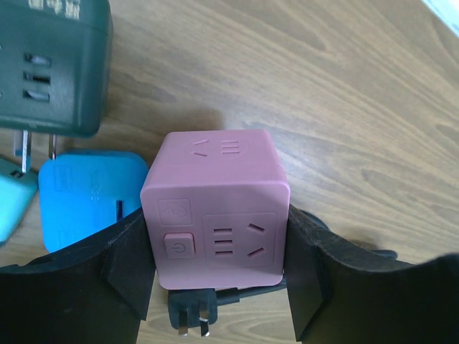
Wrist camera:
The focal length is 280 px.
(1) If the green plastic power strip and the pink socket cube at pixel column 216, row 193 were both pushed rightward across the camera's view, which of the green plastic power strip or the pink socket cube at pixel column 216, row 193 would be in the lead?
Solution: the pink socket cube
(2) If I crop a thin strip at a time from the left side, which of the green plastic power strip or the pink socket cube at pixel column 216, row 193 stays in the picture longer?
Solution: the pink socket cube
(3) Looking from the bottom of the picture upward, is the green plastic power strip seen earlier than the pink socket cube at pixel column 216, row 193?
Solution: no
